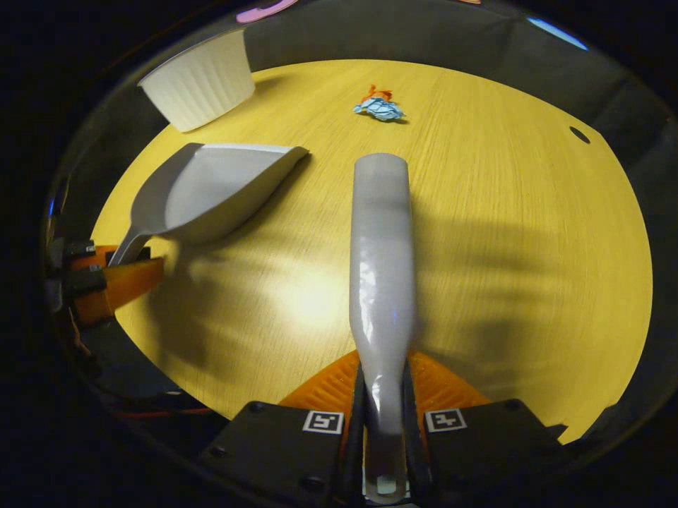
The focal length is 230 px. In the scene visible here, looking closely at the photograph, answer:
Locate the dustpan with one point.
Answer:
[213,190]

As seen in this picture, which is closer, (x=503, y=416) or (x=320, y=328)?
(x=503, y=416)

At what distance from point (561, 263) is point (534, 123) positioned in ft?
0.893

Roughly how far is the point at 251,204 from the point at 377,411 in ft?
0.649

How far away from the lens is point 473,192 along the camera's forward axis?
179 mm

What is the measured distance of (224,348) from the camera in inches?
6.78

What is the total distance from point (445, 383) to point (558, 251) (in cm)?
18.7

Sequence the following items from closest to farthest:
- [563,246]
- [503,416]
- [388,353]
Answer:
[503,416]
[388,353]
[563,246]

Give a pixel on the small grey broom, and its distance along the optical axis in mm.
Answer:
(382, 247), 118 mm

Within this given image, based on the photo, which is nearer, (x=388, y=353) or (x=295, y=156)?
(x=388, y=353)

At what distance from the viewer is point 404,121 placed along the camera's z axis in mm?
221

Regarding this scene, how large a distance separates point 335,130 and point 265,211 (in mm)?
128

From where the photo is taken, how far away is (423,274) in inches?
6.43

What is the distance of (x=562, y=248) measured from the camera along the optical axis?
14.5 centimetres

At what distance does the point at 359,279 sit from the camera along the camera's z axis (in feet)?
0.378

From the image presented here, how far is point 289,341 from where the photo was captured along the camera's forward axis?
0.165 m

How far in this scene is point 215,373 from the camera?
0.167 meters

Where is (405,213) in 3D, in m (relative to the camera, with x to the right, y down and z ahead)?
(0.036, -0.027, 0.124)

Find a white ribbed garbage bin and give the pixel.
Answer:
(199, 81)

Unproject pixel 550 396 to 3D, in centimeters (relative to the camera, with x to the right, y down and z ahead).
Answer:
(19.0, 14.9, 10.1)
